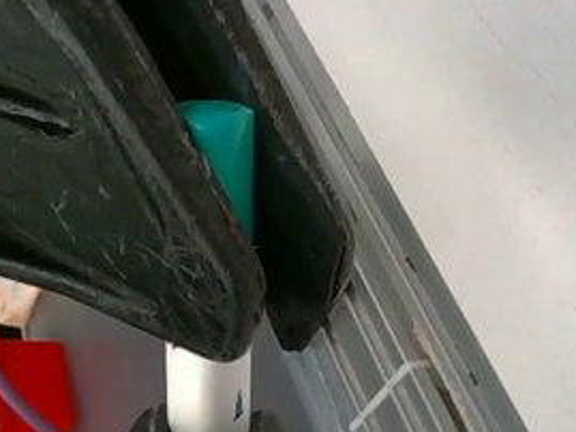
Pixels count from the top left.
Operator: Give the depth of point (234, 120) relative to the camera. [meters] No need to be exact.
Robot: 0.11 m.
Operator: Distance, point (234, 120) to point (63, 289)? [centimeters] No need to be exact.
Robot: It comes to 3 cm.
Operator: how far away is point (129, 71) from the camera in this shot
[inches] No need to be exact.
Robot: Roughly 4 in.
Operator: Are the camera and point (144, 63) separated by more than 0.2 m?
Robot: No.
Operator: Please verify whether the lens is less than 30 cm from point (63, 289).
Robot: Yes.
